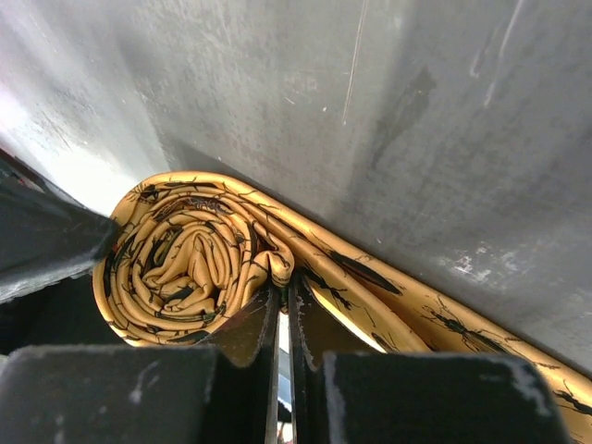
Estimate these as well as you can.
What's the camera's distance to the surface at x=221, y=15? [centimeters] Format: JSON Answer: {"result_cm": 7.1}
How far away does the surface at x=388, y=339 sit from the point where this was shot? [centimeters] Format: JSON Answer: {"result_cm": 10.2}
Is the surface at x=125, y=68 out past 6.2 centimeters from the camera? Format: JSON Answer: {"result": true}
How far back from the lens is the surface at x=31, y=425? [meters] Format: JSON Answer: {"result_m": 0.030}
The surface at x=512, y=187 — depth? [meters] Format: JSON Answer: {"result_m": 0.062}
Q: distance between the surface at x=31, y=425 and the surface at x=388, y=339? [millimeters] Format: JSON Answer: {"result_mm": 88}
